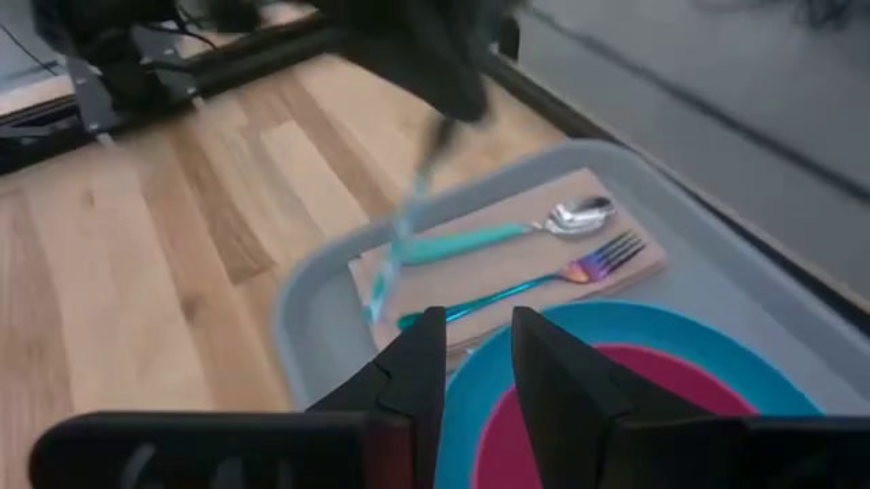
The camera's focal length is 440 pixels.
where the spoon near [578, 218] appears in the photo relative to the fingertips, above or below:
Above.
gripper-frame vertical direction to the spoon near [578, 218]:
You'd move down.
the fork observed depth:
36 centimetres.
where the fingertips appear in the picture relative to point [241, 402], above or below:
Above.
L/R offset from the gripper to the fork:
12 centimetres to the right.
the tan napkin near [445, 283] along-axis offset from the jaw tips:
23 centimetres.
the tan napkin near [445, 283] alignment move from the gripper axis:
1 centimetre to the left and 10 centimetres down.
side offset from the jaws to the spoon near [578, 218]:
11 centimetres to the right.
